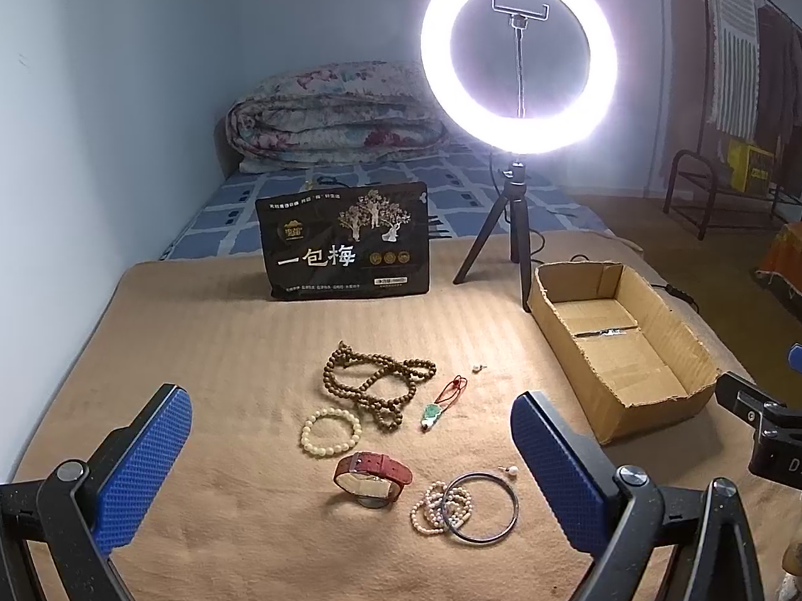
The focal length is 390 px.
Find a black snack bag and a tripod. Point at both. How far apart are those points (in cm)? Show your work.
Black snack bag: at (329, 242), depth ~ 55.2 cm
Tripod: at (514, 188), depth ~ 48.9 cm
Gap in the image plane ~ 26.5 cm
Depth gap = 55.2 - 48.9 = 6.3 cm
Total distance = sqrt(gap in the image plane**2 + depth gap**2) = sqrt(26.5**2 + 6.3**2) = 27.2 cm
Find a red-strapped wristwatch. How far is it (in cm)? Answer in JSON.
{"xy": [375, 478], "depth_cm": 29.0}
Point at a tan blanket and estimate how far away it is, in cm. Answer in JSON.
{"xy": [249, 552], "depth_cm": 26.0}
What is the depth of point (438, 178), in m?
1.07
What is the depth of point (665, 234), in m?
1.39
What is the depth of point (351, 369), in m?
0.45
